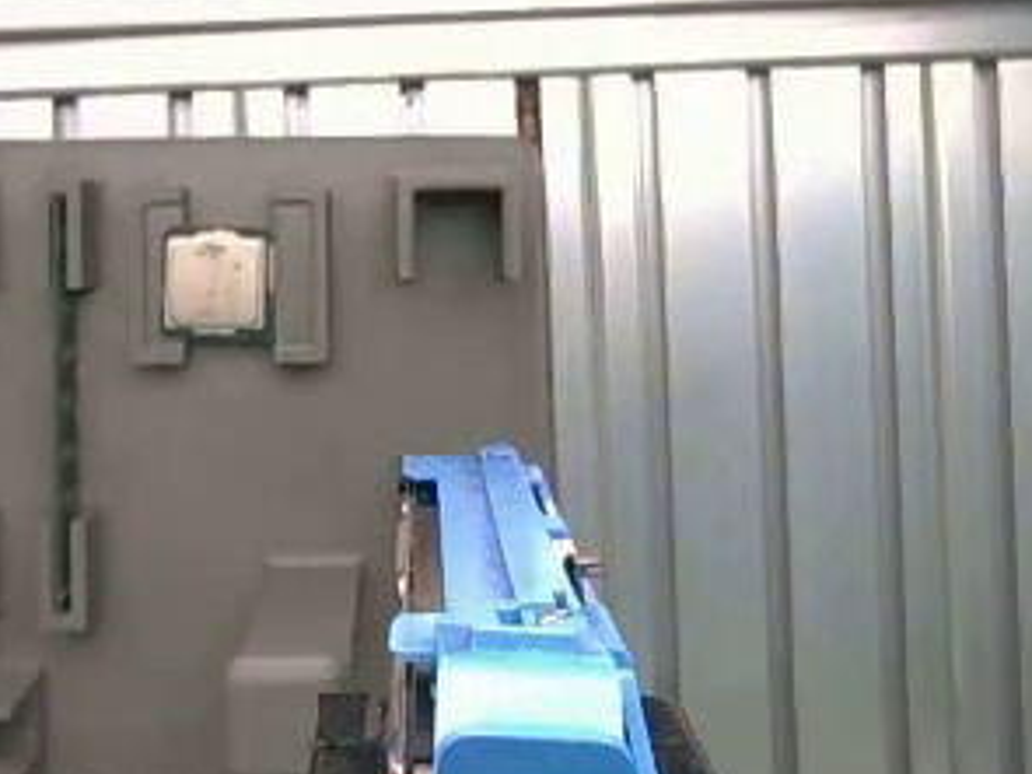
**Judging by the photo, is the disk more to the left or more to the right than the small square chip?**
Right.

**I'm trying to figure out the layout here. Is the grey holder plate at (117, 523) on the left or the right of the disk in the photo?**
Left.

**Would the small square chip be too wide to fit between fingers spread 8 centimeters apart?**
No.

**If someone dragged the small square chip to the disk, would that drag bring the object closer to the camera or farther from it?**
Closer.

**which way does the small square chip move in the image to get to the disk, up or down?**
Down.

